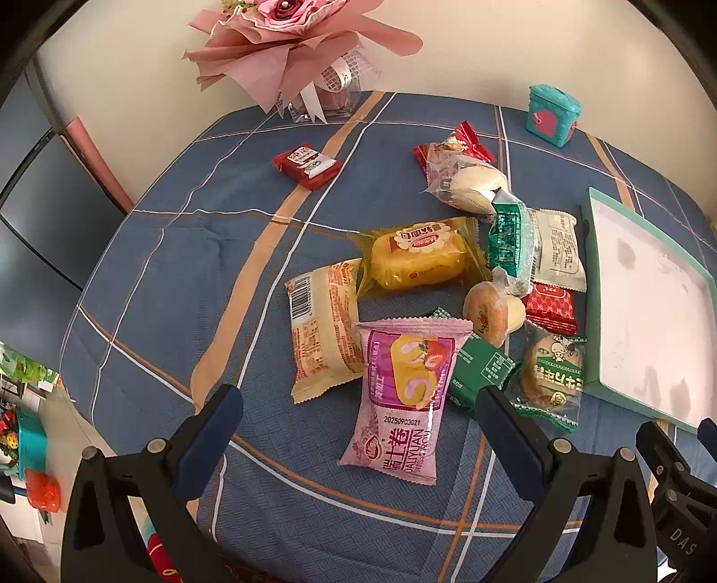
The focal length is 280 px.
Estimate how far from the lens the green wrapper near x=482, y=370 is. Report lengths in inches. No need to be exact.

approximately 6 in

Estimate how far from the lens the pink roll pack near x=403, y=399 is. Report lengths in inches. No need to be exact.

approximately 5 in

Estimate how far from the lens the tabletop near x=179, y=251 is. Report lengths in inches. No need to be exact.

approximately 11 in

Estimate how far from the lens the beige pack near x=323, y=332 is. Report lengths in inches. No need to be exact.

approximately 7 in

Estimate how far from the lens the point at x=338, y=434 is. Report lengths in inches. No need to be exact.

approximately 7 in

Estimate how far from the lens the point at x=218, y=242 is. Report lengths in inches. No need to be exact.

approximately 11 in

